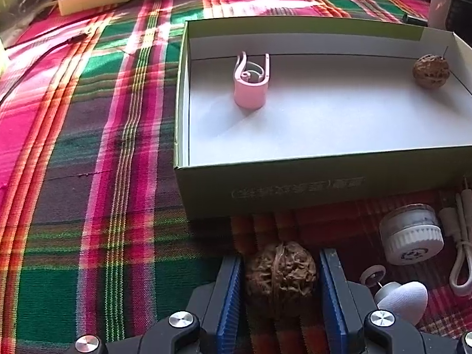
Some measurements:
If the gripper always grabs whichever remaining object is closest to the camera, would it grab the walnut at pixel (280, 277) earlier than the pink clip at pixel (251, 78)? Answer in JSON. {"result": "yes"}
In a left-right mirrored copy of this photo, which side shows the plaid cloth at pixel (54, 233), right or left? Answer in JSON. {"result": "right"}
